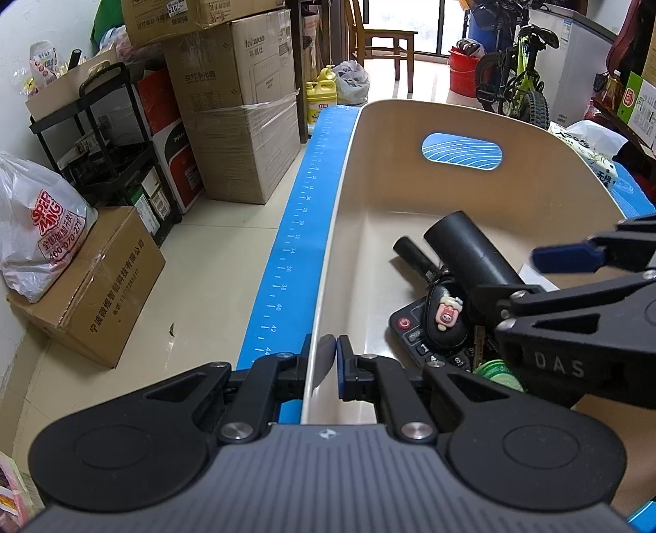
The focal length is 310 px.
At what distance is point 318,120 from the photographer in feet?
1.500

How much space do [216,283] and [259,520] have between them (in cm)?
86.2

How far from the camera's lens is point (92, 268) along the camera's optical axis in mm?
577

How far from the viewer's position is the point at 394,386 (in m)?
0.078

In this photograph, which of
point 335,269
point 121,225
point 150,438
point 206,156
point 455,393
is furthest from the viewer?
point 206,156

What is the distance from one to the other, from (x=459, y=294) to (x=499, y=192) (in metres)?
0.146

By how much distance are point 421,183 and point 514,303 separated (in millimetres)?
196

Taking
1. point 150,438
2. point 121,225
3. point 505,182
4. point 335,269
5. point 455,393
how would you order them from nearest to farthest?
point 150,438 < point 455,393 < point 335,269 < point 505,182 < point 121,225

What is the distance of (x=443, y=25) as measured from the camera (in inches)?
81.01

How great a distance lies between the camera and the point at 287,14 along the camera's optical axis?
0.771 m

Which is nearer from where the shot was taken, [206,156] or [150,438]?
[150,438]

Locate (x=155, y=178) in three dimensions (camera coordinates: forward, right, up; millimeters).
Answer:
(838, -557, 285)

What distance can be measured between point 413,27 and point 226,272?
9.392 feet

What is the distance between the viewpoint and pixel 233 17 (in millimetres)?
545

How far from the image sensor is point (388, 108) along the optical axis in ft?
0.764

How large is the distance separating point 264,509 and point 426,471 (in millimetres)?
29

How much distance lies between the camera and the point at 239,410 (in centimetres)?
6.5

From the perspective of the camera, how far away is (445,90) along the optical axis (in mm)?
1802

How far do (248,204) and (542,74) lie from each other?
1543 mm

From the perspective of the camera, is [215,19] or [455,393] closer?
[455,393]

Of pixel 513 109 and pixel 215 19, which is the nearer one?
pixel 215 19

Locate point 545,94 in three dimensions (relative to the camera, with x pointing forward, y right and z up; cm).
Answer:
(104.2, 106.2, 85.6)

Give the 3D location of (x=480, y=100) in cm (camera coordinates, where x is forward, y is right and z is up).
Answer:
(86.4, 52.8, 58.7)
